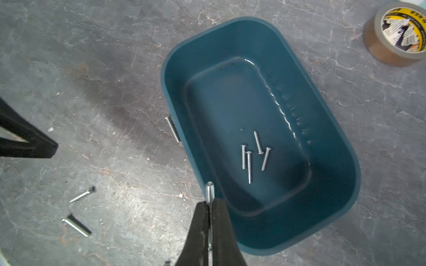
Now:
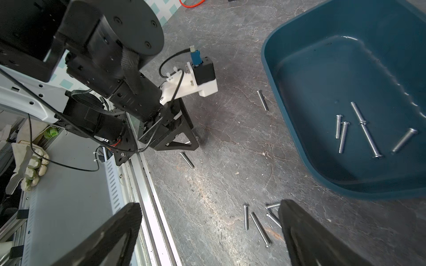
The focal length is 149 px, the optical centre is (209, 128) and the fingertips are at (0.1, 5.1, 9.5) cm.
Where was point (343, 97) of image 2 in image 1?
[246, 124]
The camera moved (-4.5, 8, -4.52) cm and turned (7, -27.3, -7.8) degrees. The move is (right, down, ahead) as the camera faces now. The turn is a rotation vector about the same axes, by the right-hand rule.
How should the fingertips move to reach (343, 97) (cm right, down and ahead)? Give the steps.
Same point in image 1: (246, 124)
Lens distortion: small
Without the rotation = (246, 124) rotated by (-7, 27.3, 7.8) degrees = (339, 157)
Shift in y = 157 - 97 = 60 px
Pixels from centre = 157 - 128 = 29 px
Depth = (focal length * move down - pixels from centre * move ahead) / shift = (149 * 8 - 29 * (-4.52)) / 60 = (1192 - (-131.08)) / 60 = 1323.08 / 60 = 22.1 cm
Right of the camera: about 19.8 cm
Down from the camera: about -4.3 cm
Offset = (right, down, depth) - fingertips = (19.8, -4.3, 22.1) - (0.1, 5.1, 9.5) = (19.7, -9.4, 12.6) cm
Between the fingers? no
